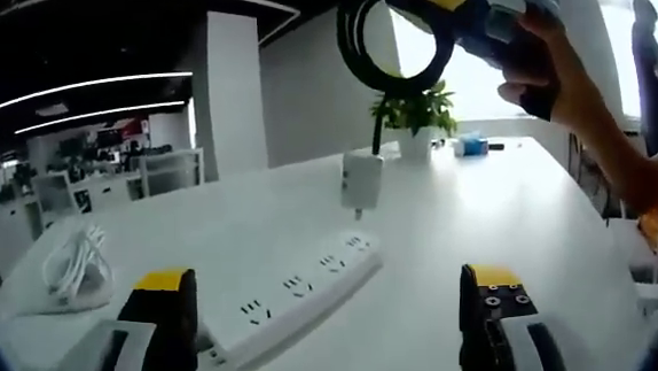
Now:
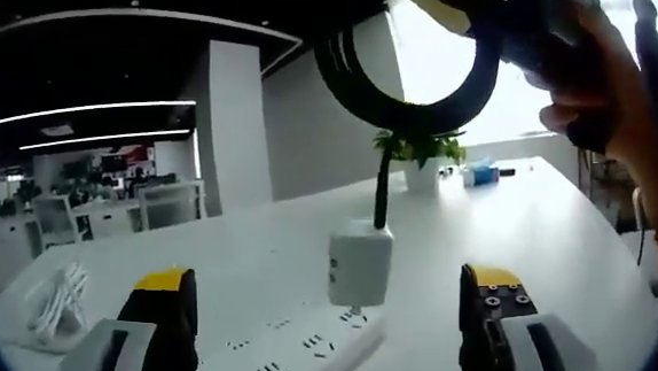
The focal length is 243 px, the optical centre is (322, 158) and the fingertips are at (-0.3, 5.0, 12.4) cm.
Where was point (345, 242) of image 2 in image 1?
[352, 159]
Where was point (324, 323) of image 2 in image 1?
[334, 247]
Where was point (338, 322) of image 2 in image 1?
[346, 246]
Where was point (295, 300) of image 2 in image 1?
[295, 248]
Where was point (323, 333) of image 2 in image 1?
[334, 254]
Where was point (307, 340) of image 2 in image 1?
[322, 259]
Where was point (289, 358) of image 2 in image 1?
[308, 273]
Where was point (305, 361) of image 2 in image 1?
[322, 275]
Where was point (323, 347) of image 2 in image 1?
[336, 264]
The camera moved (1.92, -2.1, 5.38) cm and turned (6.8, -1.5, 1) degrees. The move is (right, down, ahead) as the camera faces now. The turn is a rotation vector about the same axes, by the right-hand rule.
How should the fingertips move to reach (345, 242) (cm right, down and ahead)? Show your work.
In image 1: (352, 159)
Lens distortion: small
With the camera's turn undone = (352, 159) rotated by (-6.8, 1.5, -1) degrees = (359, 187)
Shift in y = 187 - 242 = -55 px
Pixels from centre = 187 - 158 = 29 px
Depth = (focal length · move down - pixels from centre · move ahead) / shift = (243 · (-2.1) - 29 · 5.38) / (-55) = (-510.3 - 156.02) / (-55) = -666.32 / (-55) = 12.1 cm
Right of the camera ≈ 1.2 cm
Down from the camera ≈ 4.4 cm
From the fingertips = (right, down, depth) - fingertips = (1.2, 4.4, 12.1) - (-0.3, 5.0, 12.4) = (1.5, -0.6, -0.3) cm
Would the fingertips close on that exact spot? yes
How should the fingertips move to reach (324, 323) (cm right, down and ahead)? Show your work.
In image 1: (334, 247)
Lens distortion: too large to triangulate
Depth ≈ 17.5 cm
Right of the camera ≈ 0.2 cm
Down from the camera ≈ 14.2 cm
From the fingertips = (right, down, depth) - fingertips = (0.2, 14.2, 17.5) - (-0.3, 5.0, 12.4) = (0.5, 9.2, 5.1) cm
Would the fingertips close on that exact spot? no
